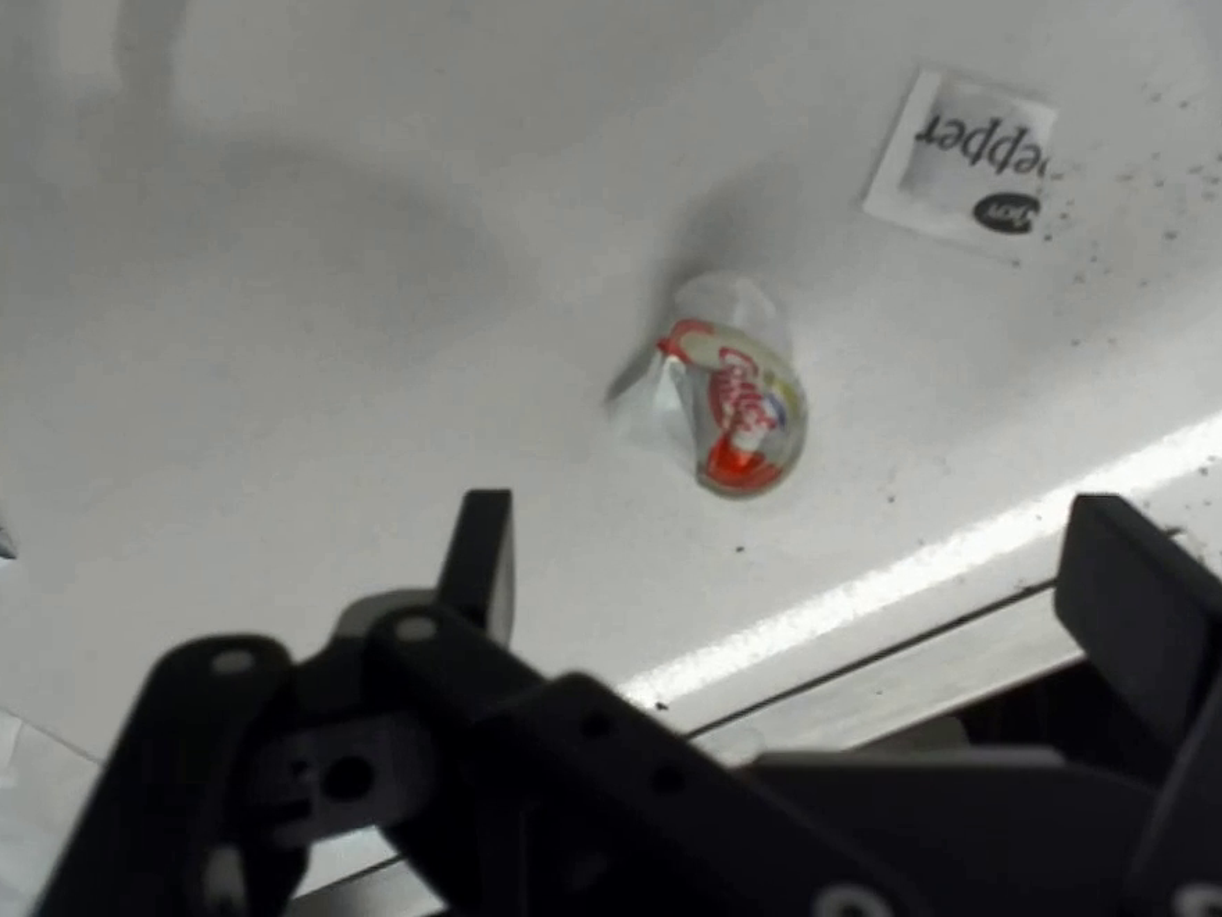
Question: The pepper packet width (mm)? Leave out the unit.
Answer: 28

Question: Camera-to-pepper packet range (mm)? Leave out the unit.
Answer: 175

